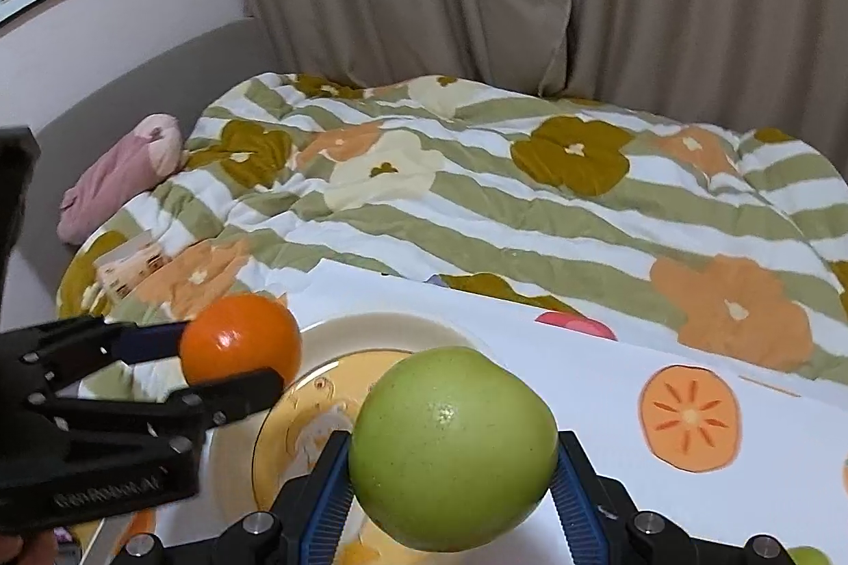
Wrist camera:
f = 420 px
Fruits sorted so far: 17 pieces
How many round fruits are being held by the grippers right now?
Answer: The grippers are holding two round fruits.
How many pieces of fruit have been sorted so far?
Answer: 17 pieces
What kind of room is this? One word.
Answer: Bedroom
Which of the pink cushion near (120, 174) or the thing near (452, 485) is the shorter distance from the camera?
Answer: The thing near (452, 485)
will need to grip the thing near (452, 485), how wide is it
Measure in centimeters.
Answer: ~5.0 cm
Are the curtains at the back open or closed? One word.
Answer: Closed
